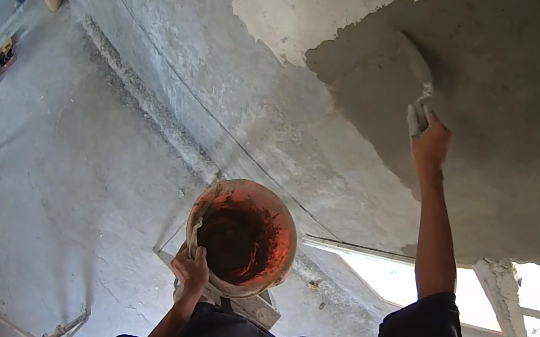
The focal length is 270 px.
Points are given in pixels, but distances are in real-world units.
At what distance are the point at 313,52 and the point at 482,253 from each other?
2.786 ft

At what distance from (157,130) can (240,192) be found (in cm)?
213.3

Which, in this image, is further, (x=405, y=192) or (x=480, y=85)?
(x=405, y=192)

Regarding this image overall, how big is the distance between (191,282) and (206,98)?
1159 millimetres

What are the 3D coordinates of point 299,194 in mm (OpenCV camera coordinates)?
(163, 144, 1477)

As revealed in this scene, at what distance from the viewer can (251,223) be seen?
2.547ft

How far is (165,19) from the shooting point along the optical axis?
110.5cm

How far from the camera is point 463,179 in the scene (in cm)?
56.4

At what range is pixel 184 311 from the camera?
0.455 metres

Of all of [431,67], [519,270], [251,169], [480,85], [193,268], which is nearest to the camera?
[480,85]

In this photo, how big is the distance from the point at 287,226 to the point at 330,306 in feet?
8.511

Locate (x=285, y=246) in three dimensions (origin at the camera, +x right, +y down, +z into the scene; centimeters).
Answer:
(4.0, 21.3, 70.7)

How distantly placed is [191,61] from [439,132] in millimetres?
1217

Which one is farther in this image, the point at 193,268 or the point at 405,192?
the point at 405,192

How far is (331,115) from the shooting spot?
0.810m

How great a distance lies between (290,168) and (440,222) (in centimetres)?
97.9

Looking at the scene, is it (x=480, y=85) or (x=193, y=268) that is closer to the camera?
(x=480, y=85)

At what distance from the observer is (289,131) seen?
108.7 centimetres

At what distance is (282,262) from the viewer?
669 millimetres

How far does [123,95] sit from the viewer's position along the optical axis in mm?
2335

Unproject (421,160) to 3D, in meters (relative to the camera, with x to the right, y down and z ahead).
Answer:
(0.262, -0.018, 0.412)

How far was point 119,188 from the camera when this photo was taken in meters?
2.241

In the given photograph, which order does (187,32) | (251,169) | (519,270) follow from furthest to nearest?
(251,169) → (187,32) → (519,270)
